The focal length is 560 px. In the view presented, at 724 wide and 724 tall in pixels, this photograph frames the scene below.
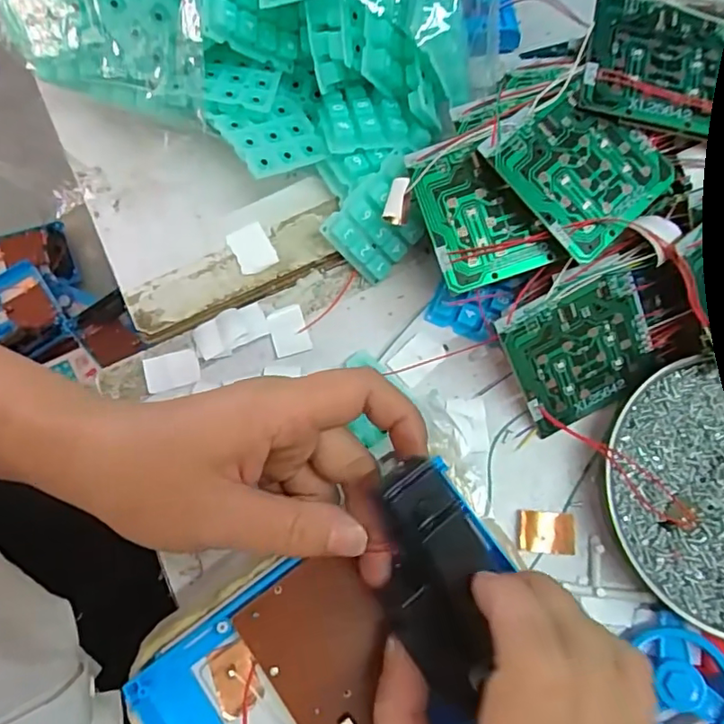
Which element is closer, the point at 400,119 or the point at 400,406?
the point at 400,406

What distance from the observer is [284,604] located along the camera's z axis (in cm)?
24.4

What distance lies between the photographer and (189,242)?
31.6 centimetres

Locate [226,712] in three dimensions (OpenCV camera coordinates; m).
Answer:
(-0.058, 0.152, 0.243)

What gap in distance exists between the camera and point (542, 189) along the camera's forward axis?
25.9 cm

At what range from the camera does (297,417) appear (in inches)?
8.33

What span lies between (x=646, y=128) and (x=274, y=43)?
190 mm

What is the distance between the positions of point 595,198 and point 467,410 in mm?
123

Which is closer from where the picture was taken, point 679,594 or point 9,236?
point 679,594

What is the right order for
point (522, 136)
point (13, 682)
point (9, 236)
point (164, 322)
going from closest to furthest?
point (13, 682)
point (522, 136)
point (164, 322)
point (9, 236)

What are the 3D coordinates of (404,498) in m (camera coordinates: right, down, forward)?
(0.015, 0.048, 0.197)

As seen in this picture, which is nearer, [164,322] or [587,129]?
[587,129]

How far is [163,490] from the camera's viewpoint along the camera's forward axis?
0.653 feet

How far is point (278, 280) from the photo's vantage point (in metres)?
0.313

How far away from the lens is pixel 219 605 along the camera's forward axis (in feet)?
0.800

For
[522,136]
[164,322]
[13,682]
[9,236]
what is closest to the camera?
[13,682]

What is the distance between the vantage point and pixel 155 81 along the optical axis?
11.42 inches

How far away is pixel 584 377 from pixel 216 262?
208 mm

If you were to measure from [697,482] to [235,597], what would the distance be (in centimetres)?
23.4

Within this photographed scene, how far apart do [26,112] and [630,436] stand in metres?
0.944

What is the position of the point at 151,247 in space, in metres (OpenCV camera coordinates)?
(-0.118, -0.064, 0.316)

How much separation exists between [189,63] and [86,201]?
0.097 meters

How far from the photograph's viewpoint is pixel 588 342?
0.938ft
